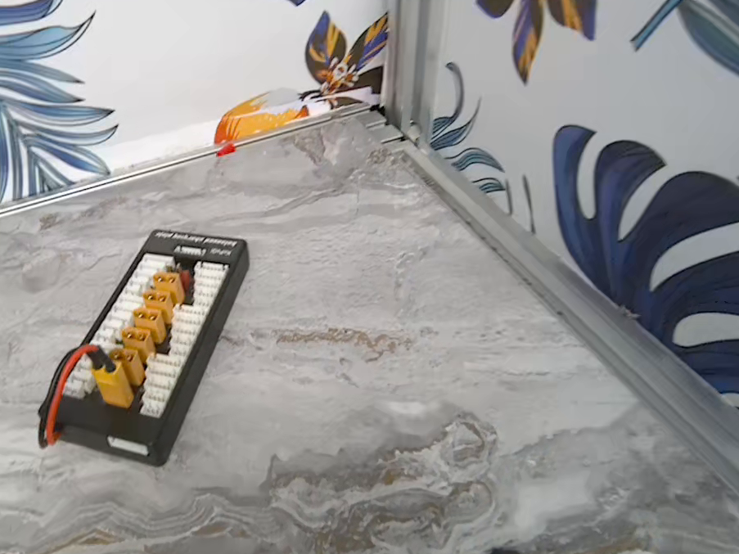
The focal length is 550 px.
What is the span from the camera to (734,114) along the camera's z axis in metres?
0.30

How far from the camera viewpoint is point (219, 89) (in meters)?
0.49

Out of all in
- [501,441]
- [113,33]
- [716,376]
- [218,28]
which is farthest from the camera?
[218,28]

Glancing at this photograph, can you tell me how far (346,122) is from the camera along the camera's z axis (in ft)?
1.61

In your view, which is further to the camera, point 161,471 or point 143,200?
point 143,200

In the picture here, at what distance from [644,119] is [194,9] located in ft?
1.10

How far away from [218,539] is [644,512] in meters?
0.17

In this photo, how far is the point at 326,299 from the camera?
33.2 centimetres

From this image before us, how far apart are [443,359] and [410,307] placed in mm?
39

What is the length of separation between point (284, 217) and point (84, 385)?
182 millimetres

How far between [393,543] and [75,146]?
41.6 centimetres

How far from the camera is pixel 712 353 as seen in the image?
0.33m

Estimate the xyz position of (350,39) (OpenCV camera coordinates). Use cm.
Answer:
(-2.2, -20.6, 52.4)

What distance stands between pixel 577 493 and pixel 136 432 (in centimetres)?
19.3

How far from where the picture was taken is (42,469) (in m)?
0.24

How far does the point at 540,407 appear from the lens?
0.942ft

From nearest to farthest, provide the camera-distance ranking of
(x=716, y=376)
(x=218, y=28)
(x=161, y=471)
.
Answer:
1. (x=161, y=471)
2. (x=716, y=376)
3. (x=218, y=28)

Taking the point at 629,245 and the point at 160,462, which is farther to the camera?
the point at 629,245

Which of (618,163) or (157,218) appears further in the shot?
(157,218)

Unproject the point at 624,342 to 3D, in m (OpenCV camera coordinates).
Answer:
(0.124, 0.031, 0.330)

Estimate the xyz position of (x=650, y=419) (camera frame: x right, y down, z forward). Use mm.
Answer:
(118, 59, 288)

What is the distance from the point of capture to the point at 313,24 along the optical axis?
498mm

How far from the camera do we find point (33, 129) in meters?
0.43
